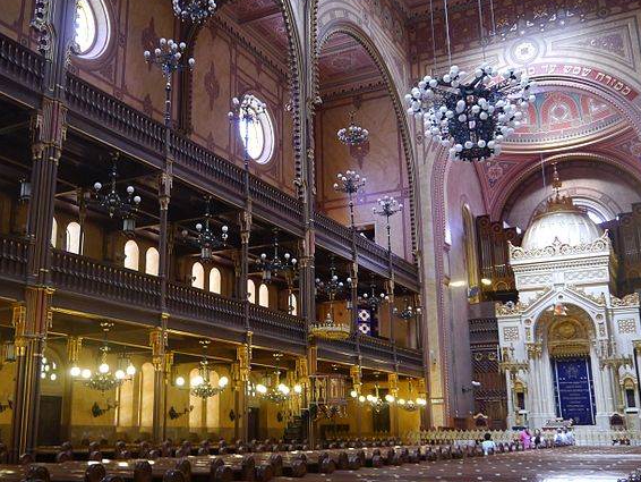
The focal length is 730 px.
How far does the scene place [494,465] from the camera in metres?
11.5

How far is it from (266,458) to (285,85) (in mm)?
23437

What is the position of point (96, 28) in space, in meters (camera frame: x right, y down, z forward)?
(-6.29, -5.96, 19.97)

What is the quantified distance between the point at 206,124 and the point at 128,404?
944 centimetres

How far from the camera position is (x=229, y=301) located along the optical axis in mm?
18389

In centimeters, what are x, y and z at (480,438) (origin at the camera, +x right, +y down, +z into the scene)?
(570, 703, 2681)

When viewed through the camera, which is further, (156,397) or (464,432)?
(464,432)

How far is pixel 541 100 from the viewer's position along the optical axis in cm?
3410

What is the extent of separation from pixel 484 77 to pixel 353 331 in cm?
1138

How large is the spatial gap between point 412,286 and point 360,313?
3522 mm

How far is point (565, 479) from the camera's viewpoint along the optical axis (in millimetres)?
7382

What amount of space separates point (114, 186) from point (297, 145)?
7.49m

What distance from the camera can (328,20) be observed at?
2493 cm

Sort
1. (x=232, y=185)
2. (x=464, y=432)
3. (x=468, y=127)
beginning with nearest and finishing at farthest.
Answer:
(x=468, y=127)
(x=232, y=185)
(x=464, y=432)

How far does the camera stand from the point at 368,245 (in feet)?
87.2

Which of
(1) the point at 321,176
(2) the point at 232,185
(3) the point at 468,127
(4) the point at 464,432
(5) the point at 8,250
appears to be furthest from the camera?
(1) the point at 321,176

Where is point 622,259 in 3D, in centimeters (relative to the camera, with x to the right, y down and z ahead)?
(1355, 79, 3392)

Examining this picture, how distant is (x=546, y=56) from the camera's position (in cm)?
2873

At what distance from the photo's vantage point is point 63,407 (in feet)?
62.2

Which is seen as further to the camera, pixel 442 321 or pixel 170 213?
pixel 442 321

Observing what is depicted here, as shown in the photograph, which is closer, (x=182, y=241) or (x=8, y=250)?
(x=8, y=250)

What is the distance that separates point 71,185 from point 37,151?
16.6 ft

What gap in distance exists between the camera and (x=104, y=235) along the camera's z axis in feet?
68.0
